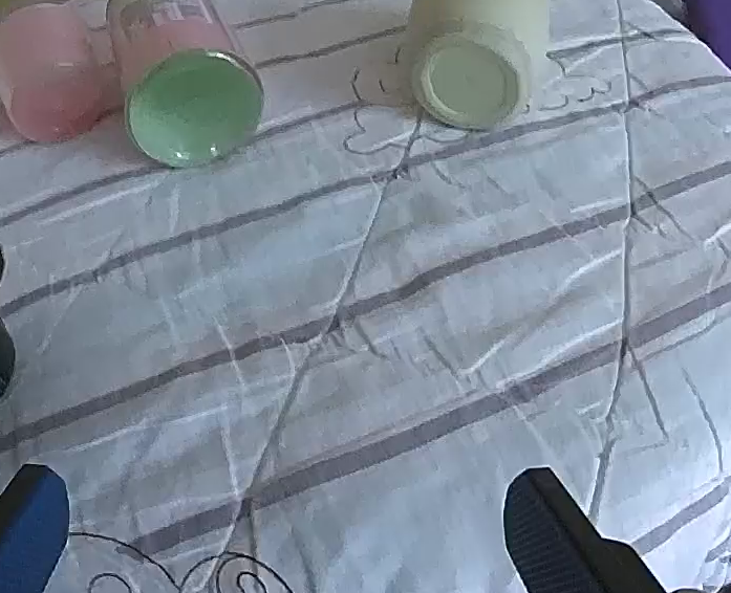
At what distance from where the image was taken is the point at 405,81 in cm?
34.7

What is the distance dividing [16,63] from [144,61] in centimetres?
9.8

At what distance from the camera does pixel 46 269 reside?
265mm

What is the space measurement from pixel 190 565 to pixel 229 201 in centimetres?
16.4

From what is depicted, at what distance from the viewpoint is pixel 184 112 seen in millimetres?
286

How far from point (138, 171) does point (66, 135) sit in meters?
0.06

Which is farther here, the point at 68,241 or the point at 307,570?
the point at 68,241

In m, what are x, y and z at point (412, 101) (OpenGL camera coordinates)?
(0.027, 0.103, -0.334)

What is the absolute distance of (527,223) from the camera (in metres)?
0.27

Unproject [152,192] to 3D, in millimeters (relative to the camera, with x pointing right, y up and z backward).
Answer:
(-101, 50, -295)

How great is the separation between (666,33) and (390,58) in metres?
0.20

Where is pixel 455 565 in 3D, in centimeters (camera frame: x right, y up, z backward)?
(2.9, -8.0, -18.1)

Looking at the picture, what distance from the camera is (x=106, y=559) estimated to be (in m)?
0.19

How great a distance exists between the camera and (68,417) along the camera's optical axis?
217mm

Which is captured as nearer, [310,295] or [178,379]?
[178,379]

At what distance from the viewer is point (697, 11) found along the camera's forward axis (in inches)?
28.79

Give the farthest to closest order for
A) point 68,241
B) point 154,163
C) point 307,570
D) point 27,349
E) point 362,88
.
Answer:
point 362,88, point 154,163, point 68,241, point 27,349, point 307,570

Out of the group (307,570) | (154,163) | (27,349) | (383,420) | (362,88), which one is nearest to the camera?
(307,570)

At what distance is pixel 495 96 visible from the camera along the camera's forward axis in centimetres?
29.5

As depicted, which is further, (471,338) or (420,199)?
(420,199)

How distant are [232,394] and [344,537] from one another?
6.6 centimetres

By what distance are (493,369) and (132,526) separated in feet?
0.43

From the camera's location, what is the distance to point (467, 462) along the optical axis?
0.20 metres
